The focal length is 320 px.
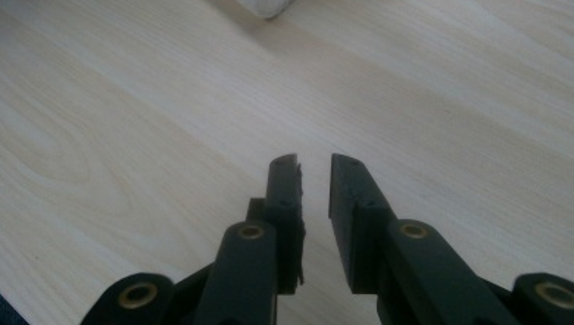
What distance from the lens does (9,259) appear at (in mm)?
151

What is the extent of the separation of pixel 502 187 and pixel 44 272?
0.208 metres

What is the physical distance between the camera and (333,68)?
0.520 feet

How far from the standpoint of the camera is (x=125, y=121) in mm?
165

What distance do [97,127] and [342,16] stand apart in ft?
0.463

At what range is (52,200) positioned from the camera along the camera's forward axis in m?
0.158

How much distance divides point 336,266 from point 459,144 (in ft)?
0.255

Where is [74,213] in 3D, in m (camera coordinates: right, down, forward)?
(-0.104, 0.025, 0.155)

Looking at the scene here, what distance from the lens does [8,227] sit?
0.513 ft

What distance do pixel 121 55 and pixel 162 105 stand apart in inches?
1.76

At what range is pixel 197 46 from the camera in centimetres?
17.3

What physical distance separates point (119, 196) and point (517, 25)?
8.34 inches

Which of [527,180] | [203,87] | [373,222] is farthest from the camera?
[203,87]

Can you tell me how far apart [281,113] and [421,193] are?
2.87 inches

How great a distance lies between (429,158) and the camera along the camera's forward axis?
0.143 metres

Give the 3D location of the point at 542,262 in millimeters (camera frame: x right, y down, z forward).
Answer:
(102, 40, 127)

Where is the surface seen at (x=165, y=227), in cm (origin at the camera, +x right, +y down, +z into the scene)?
(-5.6, 3.0, 14.6)

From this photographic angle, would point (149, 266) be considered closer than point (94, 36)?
Yes

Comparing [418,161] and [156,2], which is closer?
[418,161]

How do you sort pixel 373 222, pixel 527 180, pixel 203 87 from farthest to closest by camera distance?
pixel 203 87, pixel 527 180, pixel 373 222

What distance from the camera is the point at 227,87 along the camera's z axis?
0.163 m

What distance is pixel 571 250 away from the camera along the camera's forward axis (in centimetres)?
12.8

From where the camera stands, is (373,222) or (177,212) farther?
(177,212)
